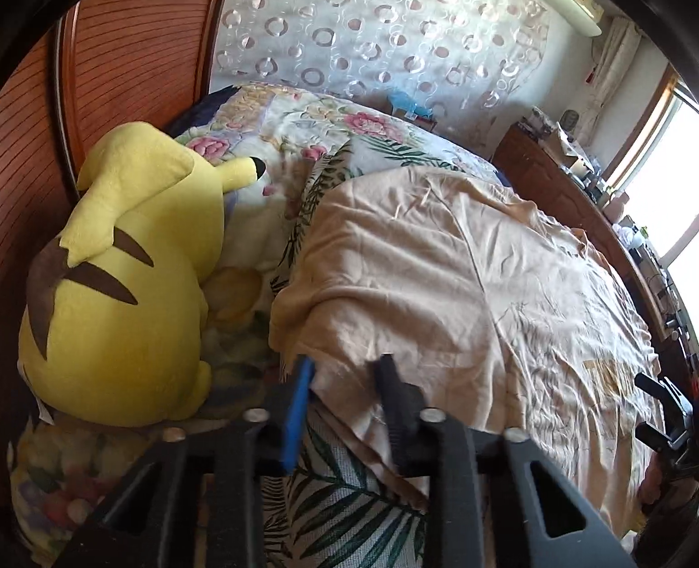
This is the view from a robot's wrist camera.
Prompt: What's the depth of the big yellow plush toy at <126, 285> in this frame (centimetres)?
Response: 18.9 centimetres

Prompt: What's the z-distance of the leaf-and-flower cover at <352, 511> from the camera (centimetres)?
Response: 8.1 centimetres

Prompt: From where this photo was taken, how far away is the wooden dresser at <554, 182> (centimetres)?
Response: 136.9 centimetres

